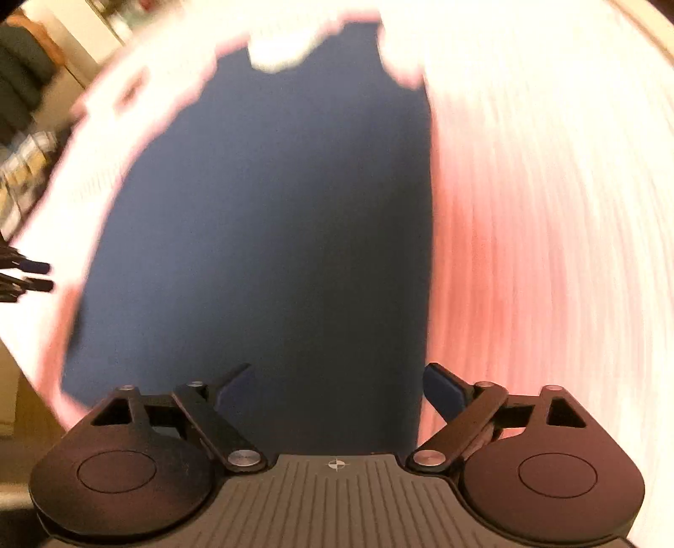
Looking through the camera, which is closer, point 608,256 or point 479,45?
point 608,256

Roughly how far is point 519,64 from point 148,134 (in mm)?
510

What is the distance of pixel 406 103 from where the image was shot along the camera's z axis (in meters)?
0.264

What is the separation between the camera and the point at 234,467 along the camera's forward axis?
0.056m

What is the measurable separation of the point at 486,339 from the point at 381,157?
16.9cm

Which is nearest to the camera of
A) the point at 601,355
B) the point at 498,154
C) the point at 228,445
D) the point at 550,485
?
the point at 550,485

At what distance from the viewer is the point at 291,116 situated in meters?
0.296

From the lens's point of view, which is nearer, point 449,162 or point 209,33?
point 449,162

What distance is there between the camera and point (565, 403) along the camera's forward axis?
72 mm

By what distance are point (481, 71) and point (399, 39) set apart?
0.120 meters

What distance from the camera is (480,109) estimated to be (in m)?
0.242

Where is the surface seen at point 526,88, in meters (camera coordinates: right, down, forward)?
(0.198, -0.214, 0.238)

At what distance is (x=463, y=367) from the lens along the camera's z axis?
192 mm

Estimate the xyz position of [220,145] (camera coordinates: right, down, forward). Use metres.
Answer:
(-0.132, -0.165, 0.312)

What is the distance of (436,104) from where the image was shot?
0.837 ft

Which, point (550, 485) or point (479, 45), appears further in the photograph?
point (479, 45)

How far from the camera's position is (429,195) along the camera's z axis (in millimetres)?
231

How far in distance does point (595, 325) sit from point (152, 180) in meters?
0.473

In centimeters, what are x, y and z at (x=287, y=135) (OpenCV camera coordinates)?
(-5.0, -15.7, 28.8)

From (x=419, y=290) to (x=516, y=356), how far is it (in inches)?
3.21

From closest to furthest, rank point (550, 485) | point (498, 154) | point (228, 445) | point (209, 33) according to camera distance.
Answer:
1. point (550, 485)
2. point (228, 445)
3. point (498, 154)
4. point (209, 33)

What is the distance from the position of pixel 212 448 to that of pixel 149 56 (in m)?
0.912

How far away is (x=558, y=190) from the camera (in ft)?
0.664
